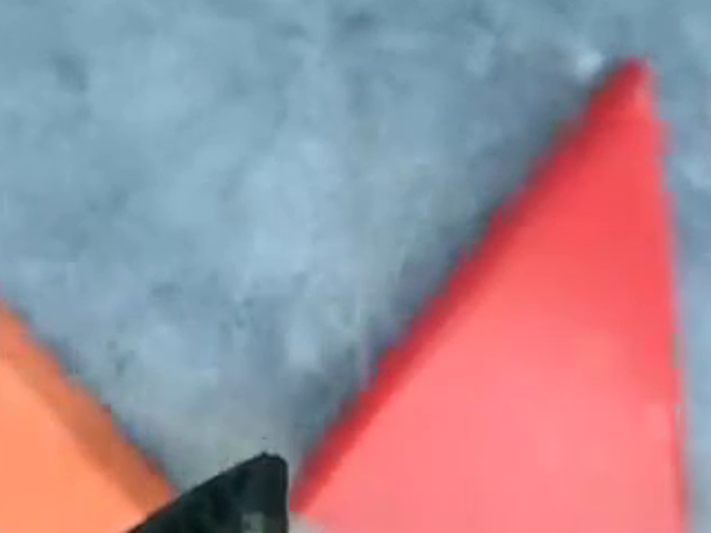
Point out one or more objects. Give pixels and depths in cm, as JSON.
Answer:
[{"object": "red triangle", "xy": [547, 429], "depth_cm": 11.9}]

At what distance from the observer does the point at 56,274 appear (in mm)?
119

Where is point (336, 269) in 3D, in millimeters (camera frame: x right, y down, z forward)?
(-2, 0, 115)

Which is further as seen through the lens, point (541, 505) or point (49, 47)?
point (541, 505)

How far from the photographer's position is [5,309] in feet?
0.40

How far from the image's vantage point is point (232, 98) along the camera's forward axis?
4.14 inches

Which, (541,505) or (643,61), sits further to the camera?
(541,505)

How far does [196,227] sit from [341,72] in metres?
0.03

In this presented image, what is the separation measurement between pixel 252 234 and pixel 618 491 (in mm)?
55

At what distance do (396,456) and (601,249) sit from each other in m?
0.04

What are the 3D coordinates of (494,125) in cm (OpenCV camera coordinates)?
(1.4, -1.5, 10.4)

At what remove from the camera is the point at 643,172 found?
0.332 ft

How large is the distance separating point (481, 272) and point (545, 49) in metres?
0.03

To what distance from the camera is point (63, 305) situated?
0.12 m

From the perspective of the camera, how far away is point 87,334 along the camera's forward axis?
4.86 inches

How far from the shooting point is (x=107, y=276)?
0.389 ft

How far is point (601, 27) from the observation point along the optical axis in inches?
3.86
